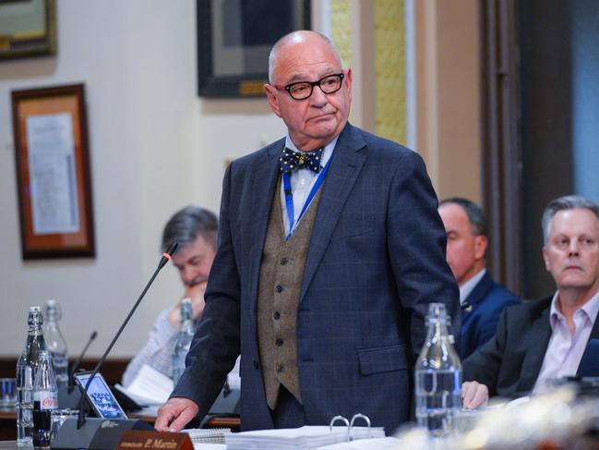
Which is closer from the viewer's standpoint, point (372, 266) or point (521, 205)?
point (372, 266)

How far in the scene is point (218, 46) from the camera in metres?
12.0

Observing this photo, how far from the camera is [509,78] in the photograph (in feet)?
34.5

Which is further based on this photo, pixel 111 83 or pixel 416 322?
pixel 111 83

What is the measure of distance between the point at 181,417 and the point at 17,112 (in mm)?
7310

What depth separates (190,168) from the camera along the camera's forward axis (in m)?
12.3

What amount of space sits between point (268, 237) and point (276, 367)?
1.19 feet

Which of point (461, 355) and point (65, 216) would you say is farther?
point (65, 216)

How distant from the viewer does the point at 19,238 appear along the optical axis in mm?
12604

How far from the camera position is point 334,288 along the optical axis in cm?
528

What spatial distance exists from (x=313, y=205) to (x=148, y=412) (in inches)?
105

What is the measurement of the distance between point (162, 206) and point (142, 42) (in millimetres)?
876

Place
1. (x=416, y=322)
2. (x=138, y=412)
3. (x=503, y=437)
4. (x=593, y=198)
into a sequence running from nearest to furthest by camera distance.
(x=503, y=437), (x=416, y=322), (x=138, y=412), (x=593, y=198)

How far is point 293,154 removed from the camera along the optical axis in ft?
18.5

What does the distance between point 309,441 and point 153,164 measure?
7.70m

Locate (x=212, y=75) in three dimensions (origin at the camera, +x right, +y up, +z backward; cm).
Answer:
(-46, 80, -1205)

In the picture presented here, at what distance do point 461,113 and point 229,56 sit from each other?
181 cm

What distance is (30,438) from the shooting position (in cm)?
574

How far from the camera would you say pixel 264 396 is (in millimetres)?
5385

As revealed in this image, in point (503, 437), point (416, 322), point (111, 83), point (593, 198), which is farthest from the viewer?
point (111, 83)

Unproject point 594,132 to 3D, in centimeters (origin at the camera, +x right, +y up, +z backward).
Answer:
(132, 41, -1008)

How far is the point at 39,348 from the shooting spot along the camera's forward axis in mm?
6029

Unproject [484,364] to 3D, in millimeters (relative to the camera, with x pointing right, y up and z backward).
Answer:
(672, -508, -8197)
